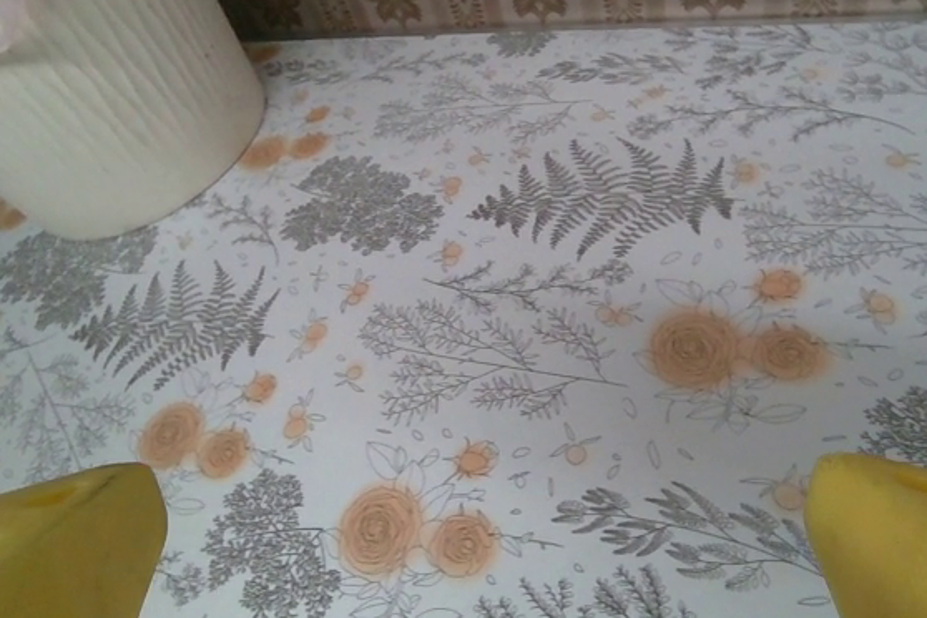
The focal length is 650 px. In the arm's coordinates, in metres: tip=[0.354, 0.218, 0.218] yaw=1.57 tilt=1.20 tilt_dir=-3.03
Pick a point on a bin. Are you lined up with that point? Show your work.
Bin: at (90, 60)
Where the gripper would land, going straight down: below the picture
Offset right in the picture ≈ -0.272 m
Offset up in the picture ≈ 0.332 m
Picture right, in the arm's axes = (cos(yaw), sin(yaw)) = (cos(1.57), sin(1.57)) = (0.001, 1.000)
Picture up, in the arm's axes = (-sin(yaw), cos(yaw)) = (-1.000, 0.001)
Move = offset right × picture right + offset up × picture up = -0.272 × (0.001, 1.000) + 0.332 × (-1.000, 0.001) = (-0.332, -0.272) m
Target = tip + move = (0.354, 0.218) + (-0.332, -0.272) = (0.022, -0.054) m
Distance to move = √((-0.332)² + (-0.272)²) = 0.429 m
Lined up (within 0.02 m)? 0.429 ≥ 0.02, so no
